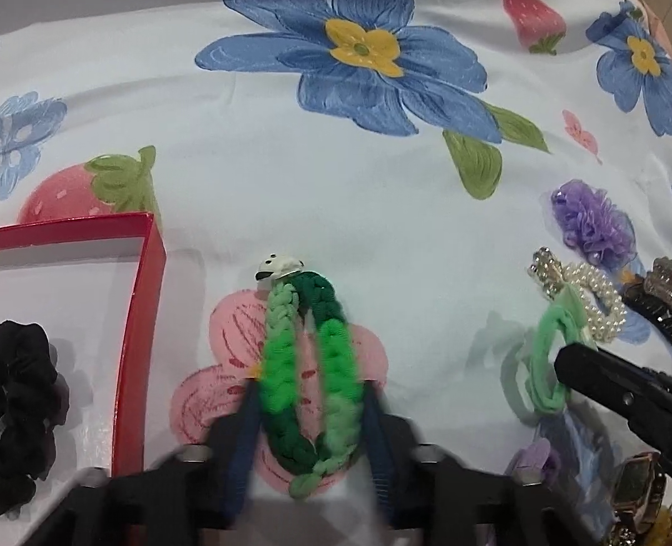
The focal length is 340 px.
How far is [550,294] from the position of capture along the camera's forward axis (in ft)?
0.57

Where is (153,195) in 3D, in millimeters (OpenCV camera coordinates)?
(-88, -40, 149)

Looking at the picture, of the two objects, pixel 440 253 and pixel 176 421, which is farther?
pixel 440 253

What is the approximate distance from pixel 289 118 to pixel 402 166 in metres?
0.07

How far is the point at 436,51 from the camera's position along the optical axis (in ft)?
0.97

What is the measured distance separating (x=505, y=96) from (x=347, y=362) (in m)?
0.35

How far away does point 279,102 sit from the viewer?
0.20 meters

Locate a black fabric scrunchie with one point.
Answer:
(6, 410)

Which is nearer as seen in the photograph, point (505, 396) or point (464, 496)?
point (464, 496)

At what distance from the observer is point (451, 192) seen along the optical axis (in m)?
0.19

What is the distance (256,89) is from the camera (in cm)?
20.6

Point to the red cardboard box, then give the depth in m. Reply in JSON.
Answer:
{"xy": [143, 326], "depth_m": 0.111}

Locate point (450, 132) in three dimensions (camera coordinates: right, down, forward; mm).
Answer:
(86, -105, 231)

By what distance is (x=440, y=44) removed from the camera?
0.985 ft

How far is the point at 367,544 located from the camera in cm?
9.5

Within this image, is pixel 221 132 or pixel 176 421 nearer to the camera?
pixel 176 421

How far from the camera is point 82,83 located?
0.571 feet

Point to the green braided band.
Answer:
(309, 376)

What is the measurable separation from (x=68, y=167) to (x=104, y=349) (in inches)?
4.74

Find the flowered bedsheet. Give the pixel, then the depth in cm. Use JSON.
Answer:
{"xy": [270, 171], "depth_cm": 17.1}

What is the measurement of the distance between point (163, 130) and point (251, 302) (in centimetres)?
12.1
